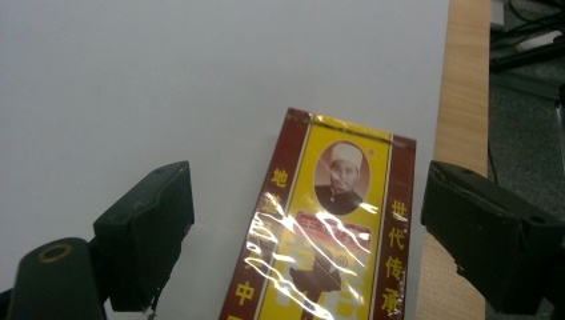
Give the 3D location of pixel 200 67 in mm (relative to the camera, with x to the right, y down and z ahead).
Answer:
(-48, -54, 170)

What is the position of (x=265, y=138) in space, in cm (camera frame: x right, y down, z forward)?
(-0.8, -1.1, 15.1)

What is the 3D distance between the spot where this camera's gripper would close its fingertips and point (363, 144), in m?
0.031

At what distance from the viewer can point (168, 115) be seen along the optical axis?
154 millimetres

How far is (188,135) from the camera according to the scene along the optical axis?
149 millimetres

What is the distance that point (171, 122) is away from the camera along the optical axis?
152 millimetres

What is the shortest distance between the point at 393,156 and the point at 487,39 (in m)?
0.175

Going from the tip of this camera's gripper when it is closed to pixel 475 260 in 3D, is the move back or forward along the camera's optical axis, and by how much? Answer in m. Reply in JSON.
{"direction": "back", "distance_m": 0.042}

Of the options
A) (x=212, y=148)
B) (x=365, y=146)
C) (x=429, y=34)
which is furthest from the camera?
(x=429, y=34)

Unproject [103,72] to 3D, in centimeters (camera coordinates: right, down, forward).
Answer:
(-10.4, -5.0, 16.7)

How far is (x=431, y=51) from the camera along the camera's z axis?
18.7cm

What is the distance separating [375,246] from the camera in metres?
0.105

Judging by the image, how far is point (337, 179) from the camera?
0.380 feet

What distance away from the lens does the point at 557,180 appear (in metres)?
0.977

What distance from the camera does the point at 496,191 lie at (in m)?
0.071

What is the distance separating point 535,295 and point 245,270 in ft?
0.251

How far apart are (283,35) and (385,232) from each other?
13.7 centimetres

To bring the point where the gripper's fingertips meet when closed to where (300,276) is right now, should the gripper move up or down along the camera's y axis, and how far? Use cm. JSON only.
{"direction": "down", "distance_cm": 3.3}

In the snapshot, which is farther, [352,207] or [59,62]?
[59,62]

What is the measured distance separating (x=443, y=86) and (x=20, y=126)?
252 millimetres

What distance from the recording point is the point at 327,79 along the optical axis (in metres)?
0.170

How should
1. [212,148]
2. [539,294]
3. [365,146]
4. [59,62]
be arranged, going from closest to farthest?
[539,294], [365,146], [212,148], [59,62]

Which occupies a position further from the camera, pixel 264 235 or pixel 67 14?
pixel 67 14

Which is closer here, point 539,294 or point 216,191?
point 539,294

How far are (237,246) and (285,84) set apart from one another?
0.304ft

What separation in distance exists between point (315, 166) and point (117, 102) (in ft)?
0.379

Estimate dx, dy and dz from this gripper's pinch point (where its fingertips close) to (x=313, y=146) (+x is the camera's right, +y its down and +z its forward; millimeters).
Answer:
(5, -12, 10)
